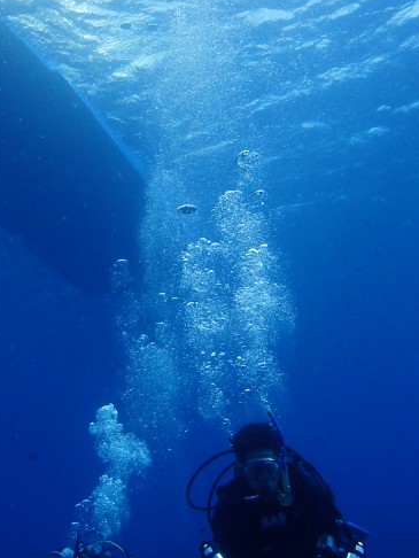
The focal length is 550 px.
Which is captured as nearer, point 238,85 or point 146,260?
point 238,85

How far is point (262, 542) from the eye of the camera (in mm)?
4889

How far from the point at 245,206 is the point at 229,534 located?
19.7m

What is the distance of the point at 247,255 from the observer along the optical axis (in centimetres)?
2916

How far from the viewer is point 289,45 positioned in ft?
47.3

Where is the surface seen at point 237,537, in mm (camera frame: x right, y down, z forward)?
(233, 2297, 4998)

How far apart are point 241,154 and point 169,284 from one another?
8.91 metres

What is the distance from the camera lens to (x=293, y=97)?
670 inches

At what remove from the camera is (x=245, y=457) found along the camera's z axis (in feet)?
16.5

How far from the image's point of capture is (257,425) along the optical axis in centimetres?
519

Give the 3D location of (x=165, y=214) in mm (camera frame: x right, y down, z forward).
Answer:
(-1653, -2433, 20352)

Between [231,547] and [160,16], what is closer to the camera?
[231,547]

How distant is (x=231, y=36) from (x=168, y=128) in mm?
3879

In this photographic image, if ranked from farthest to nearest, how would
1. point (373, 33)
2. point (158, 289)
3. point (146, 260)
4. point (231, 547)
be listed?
point (158, 289) → point (146, 260) → point (373, 33) → point (231, 547)

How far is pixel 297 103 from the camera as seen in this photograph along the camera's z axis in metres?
17.5

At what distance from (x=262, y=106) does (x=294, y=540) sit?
46.7ft

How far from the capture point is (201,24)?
41.0 ft

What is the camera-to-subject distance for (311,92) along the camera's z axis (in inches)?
673

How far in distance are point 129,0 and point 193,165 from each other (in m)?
8.02

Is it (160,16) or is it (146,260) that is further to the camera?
(146,260)

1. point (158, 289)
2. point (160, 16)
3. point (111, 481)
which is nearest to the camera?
point (160, 16)

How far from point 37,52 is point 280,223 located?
53.9ft

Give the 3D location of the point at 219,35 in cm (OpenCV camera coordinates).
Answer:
(23, -587, 1309)
